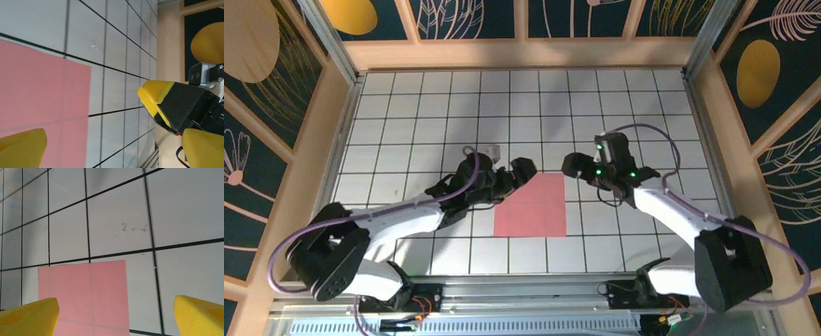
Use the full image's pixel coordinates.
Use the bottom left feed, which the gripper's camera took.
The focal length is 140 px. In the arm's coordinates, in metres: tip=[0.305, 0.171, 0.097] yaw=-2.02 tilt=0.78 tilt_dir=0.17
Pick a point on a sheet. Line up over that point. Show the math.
Sheet: pixel (84, 290)
Going straight down, the gripper lands at: (150, 290)
Gap right in the picture ≈ -0.106 m
Gap up in the picture ≈ -0.004 m
Picture right, in the arm's axes = (cos(yaw), sin(yaw)) = (cos(-2.02), sin(-2.02)) = (-0.434, -0.901)
Picture up, in the arm's axes = (-sin(yaw), cos(yaw)) = (0.901, -0.434)
Move = gap right × picture right + gap up × picture up = -0.106 × (-0.434, -0.901) + (-0.004) × (0.901, -0.434) = (0.042, 0.097) m
Goal = tip + move = (0.305, 0.171) + (0.042, 0.097) = (0.347, 0.268) m
Length of the move = √(0.042² + 0.097²) = 0.106 m
Lined up before moving (within 0.02 m)? 0.106 ≥ 0.02, so no
